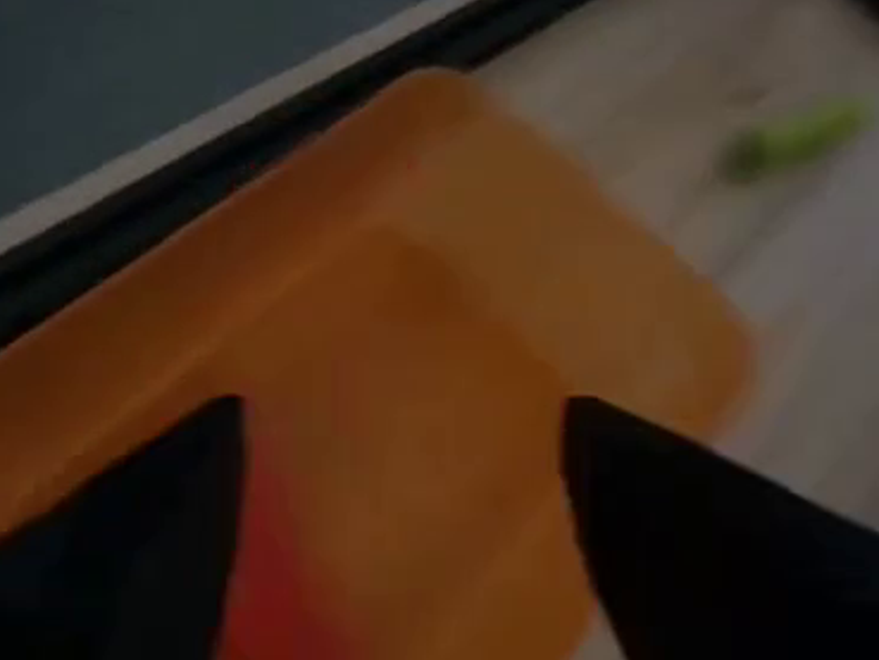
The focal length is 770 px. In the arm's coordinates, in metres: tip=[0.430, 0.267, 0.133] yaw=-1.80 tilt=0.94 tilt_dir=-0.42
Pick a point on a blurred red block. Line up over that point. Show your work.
Blurred red block: at (277, 608)
Spot straight below the gripper: (266, 605)
Gap right in the picture ≈ 0.003 m
Gap up in the picture ≈ 0.000 m
Picture right, in the arm's axes = (cos(yaw), sin(yaw)) = (cos(-1.80), sin(-1.80)) = (-0.227, -0.974)
Picture up, in the arm's axes = (-sin(yaw), cos(yaw)) = (0.974, -0.227)
Move = gap right × picture right + gap up × picture up = 0.003 × (-0.227, -0.974) + 0.000 × (0.974, -0.227) = (-0.001, -0.003) m
New position = tip + move = (0.430, 0.267) + (-0.001, -0.003) = (0.429, 0.264) m
Distance to move = √((-0.001)² + (-0.003)²) = 0.003 m
Lined up to begin with (within 0.02 m)? 0.003 < 0.02, so yes
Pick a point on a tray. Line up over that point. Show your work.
Tray: at (522, 344)
Spot straight below the gripper: (266, 605)
Gap right in the picture ≈ 0.082 m
Gap up in the picture ≈ 0.087 m
Picture right, in the arm's axes = (cos(yaw), sin(yaw)) = (cos(-1.80), sin(-1.80)) = (-0.227, -0.974)
Picture up, in the arm's axes = (-sin(yaw), cos(yaw)) = (0.974, -0.227)
Move = gap right × picture right + gap up × picture up = 0.082 × (-0.227, -0.974) + 0.087 × (0.974, -0.227) = (0.066, -0.100) m
New position = tip + move = (0.430, 0.267) + (0.066, -0.100) = (0.496, 0.167) m
Distance to move = √(0.066² + (-0.100)²) = 0.120 m
Lined up to begin with (within 0.02 m)? 0.120 ≥ 0.02, so no
